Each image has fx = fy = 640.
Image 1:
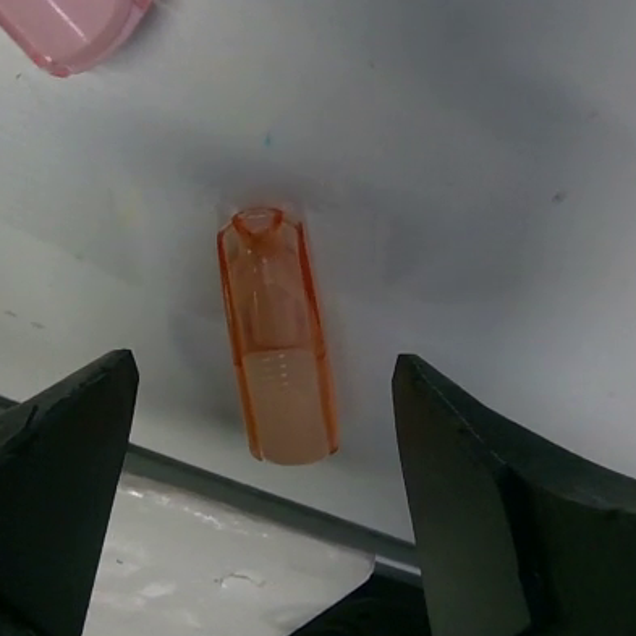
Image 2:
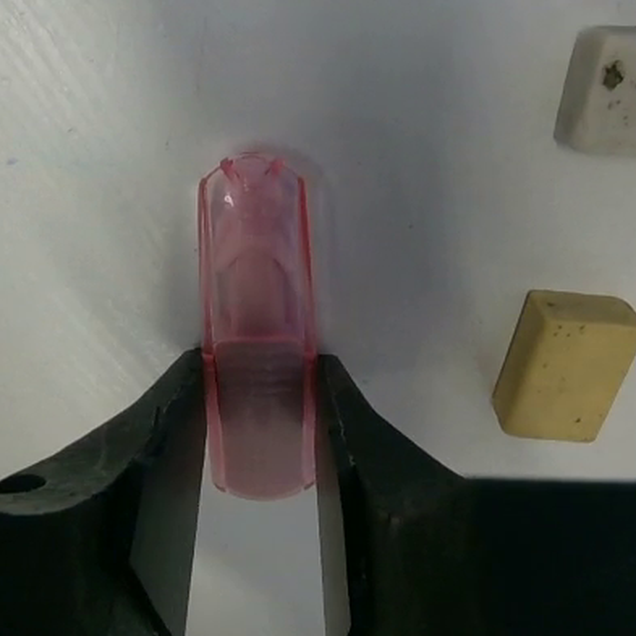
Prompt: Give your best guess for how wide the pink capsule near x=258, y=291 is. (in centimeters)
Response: Roughly 2.4 cm

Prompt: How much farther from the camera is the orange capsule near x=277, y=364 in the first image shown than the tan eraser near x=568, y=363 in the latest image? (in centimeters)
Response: 3.2 cm

